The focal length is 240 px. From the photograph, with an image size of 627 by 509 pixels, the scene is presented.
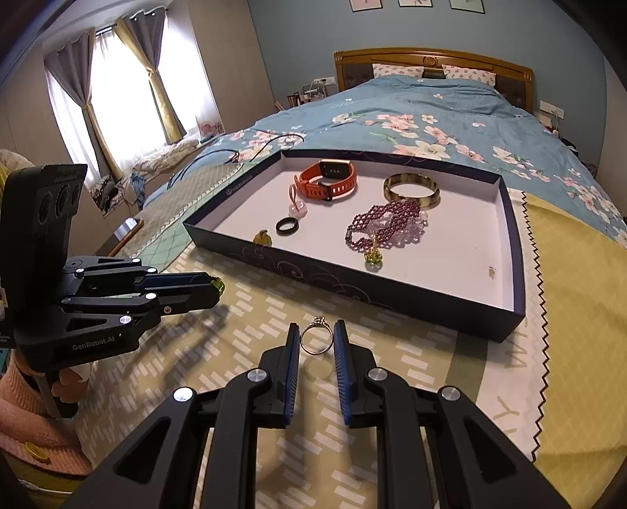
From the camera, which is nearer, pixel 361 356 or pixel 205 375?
pixel 361 356

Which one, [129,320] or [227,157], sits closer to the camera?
[129,320]

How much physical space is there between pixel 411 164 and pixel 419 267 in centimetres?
14.5

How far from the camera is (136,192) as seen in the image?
1.536 metres

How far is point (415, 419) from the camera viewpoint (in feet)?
0.184

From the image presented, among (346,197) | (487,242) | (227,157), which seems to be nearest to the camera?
(487,242)

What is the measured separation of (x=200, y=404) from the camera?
0.068 meters

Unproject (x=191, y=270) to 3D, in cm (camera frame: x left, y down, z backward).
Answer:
(12.3, -0.1, -21.8)

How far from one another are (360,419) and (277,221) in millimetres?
208

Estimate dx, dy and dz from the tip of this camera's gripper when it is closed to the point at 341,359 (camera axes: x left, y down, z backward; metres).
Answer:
(-0.010, -0.001, 0.038)

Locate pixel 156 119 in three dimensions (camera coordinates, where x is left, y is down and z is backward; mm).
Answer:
(1611, -1547, -1691)

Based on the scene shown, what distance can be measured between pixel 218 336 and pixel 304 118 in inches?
45.74

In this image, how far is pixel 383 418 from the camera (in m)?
0.066

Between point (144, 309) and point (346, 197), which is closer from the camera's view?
point (144, 309)

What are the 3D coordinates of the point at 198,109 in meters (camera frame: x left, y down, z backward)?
(1.262, -1.760, -1.956)

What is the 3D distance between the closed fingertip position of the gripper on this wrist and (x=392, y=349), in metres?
0.046

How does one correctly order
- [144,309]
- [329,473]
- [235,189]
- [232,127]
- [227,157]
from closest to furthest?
[329,473]
[144,309]
[235,189]
[227,157]
[232,127]

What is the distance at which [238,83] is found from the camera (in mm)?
1897

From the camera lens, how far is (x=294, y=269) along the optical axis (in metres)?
0.171

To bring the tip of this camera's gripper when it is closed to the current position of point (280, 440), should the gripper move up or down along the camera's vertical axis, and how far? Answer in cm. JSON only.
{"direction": "down", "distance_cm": 5.5}

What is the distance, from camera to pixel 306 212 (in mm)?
241

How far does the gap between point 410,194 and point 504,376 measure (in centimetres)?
19.7

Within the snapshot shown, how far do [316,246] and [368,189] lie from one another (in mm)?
103

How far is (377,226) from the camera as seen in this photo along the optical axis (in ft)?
0.646

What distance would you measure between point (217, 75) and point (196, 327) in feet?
8.709

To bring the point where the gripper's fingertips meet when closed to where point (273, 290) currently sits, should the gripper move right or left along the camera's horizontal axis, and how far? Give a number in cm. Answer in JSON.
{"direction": "left", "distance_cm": 3.2}

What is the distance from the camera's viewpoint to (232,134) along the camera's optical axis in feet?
3.267
